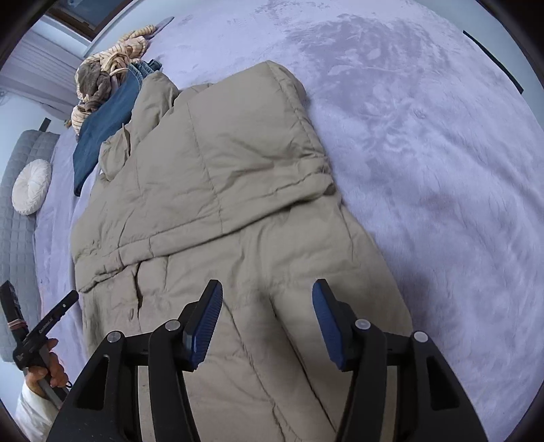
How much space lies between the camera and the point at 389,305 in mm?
137

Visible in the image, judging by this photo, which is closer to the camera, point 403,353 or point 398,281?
point 403,353

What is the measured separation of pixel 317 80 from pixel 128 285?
1.257ft

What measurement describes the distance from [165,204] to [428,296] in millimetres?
303

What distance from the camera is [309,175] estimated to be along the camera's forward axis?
169 millimetres

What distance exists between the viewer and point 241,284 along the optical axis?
0.180m

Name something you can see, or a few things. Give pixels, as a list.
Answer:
- round cushion [32,187]

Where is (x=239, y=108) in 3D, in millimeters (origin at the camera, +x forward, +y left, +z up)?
(204, 31, 137)

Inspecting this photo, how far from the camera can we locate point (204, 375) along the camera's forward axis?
168 millimetres

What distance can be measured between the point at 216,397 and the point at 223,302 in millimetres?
109

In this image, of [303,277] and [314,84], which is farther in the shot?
[314,84]

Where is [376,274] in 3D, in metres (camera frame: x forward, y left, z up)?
(0.141, -0.084, -0.034)

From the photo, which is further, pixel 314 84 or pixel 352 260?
pixel 314 84

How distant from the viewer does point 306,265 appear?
0.525ft

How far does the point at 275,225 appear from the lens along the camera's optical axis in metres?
0.177

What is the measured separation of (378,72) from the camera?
0.184m

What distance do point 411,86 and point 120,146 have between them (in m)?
0.459

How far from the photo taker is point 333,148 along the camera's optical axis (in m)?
0.195
